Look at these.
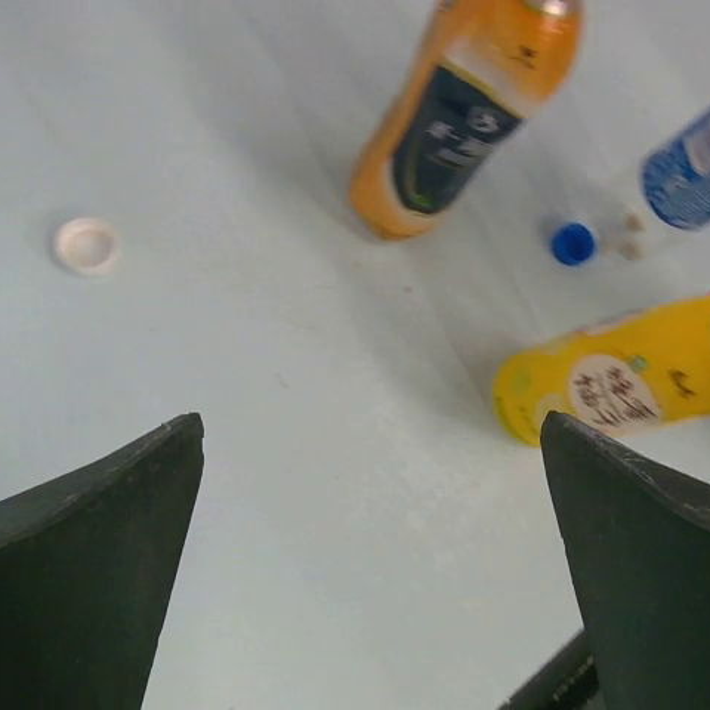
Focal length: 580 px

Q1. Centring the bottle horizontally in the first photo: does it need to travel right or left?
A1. left

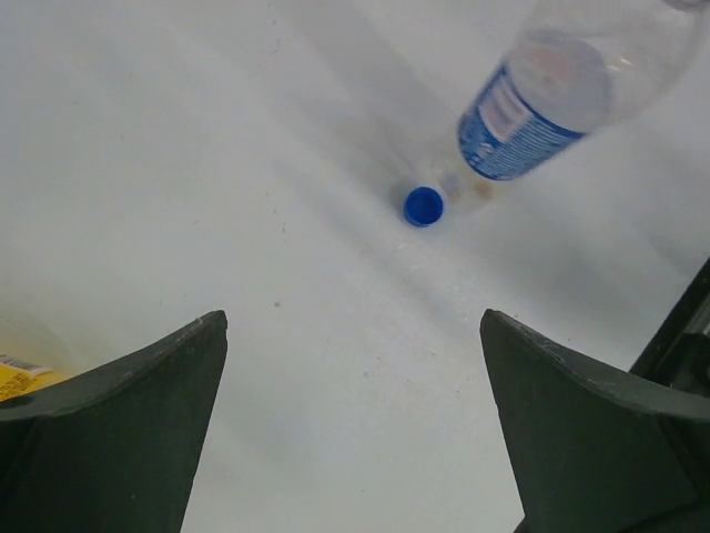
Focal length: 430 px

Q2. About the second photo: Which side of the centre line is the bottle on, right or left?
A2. right

